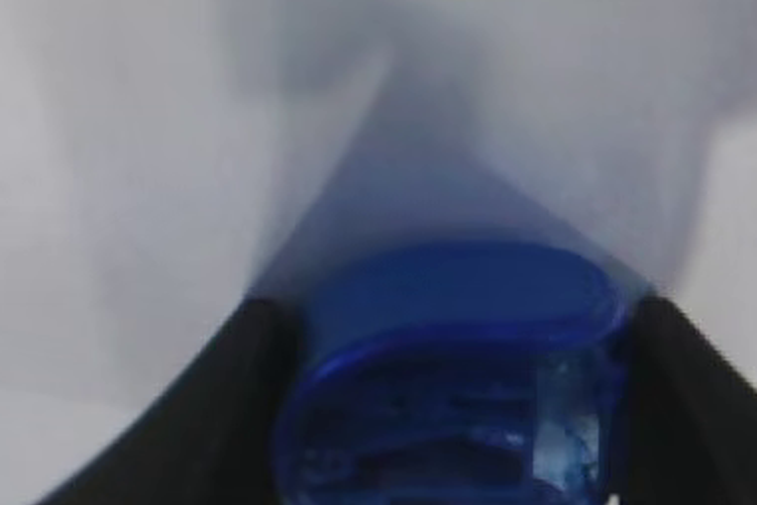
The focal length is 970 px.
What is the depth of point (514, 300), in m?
0.10
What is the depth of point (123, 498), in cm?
7.6
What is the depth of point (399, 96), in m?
0.10
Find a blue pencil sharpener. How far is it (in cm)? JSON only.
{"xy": [446, 442], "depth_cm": 10.2}
